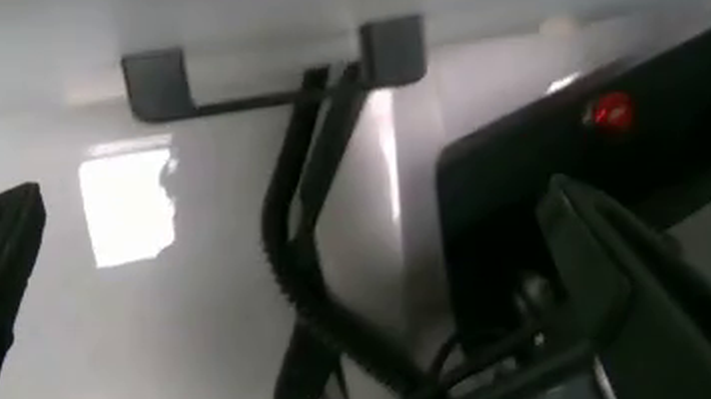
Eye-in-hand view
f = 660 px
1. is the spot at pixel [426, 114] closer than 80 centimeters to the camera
Yes.
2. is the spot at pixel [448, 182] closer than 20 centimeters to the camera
No.
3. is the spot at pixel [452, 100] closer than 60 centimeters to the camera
Yes.
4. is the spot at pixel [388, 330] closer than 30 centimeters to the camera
No.
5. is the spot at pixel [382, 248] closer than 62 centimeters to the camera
Yes.
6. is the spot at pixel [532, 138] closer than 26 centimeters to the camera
No.
